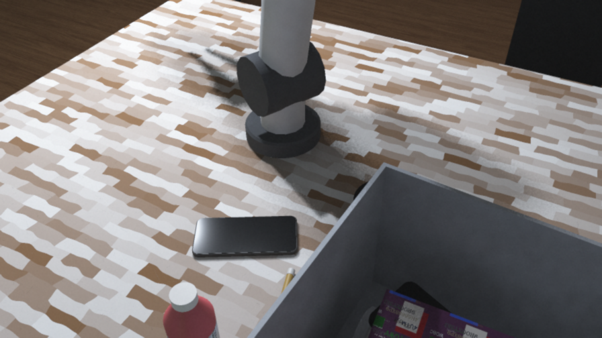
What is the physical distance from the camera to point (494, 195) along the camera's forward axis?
2.991ft

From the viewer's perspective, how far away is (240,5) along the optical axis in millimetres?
1465

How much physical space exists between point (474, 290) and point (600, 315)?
0.140m

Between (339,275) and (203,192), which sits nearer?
(339,275)

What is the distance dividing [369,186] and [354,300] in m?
0.197

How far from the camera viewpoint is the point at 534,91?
3.742 ft

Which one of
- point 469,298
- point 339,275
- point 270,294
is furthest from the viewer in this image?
point 270,294

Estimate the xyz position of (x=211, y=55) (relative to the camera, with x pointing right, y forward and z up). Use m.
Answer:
(-0.206, 1.268, 0.262)

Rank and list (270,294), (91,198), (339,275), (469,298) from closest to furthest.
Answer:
(339,275) < (469,298) < (270,294) < (91,198)

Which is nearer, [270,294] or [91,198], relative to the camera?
[270,294]

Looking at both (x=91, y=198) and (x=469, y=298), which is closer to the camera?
(x=469, y=298)

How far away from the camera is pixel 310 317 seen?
1.940 ft

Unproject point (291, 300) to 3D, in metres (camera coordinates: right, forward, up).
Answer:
(-0.009, 0.519, -0.124)

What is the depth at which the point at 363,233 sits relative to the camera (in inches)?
25.80

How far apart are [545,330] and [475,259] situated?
0.393 ft

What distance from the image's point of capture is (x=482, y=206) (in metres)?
0.595

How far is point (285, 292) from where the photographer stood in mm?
507

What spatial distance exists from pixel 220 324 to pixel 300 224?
208mm

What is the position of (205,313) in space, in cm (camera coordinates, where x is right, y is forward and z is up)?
(-10.7, 61.5, -16.2)

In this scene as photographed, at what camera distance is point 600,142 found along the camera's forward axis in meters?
1.012

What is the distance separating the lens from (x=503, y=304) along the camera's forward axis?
0.665 meters

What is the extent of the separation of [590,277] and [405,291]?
192 mm

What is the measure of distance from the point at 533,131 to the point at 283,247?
1.798 ft
